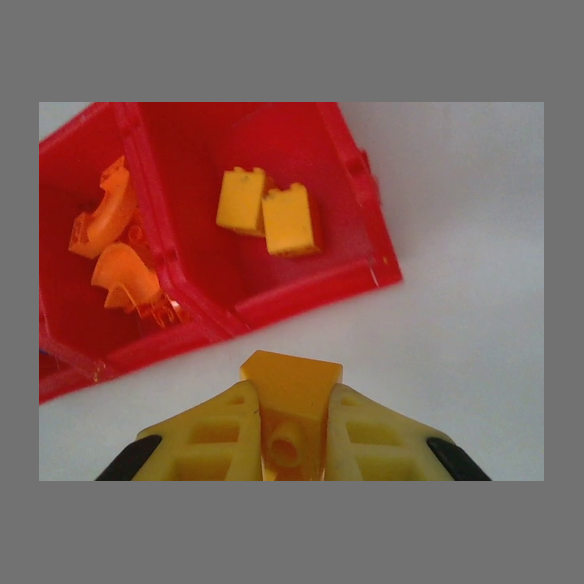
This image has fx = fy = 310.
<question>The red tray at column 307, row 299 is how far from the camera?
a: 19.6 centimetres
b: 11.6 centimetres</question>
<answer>a</answer>
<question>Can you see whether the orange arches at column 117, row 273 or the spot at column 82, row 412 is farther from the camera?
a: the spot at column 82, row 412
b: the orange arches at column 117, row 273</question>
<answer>a</answer>
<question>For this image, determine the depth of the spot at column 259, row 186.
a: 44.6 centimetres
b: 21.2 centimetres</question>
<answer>b</answer>
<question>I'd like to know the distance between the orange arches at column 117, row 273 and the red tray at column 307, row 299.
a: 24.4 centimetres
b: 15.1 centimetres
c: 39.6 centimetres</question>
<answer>b</answer>
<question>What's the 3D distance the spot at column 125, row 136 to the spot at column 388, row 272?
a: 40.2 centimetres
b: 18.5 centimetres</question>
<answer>b</answer>
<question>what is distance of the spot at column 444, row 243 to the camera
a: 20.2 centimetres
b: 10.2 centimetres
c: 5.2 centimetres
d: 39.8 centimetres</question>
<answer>a</answer>
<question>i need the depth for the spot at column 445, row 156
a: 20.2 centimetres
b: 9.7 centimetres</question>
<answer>a</answer>
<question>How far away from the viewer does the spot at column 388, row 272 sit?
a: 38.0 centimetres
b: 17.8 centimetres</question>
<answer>b</answer>
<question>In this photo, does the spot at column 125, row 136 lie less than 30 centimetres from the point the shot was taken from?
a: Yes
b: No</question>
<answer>a</answer>
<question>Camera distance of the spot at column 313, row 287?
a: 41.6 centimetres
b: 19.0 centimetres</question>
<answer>b</answer>
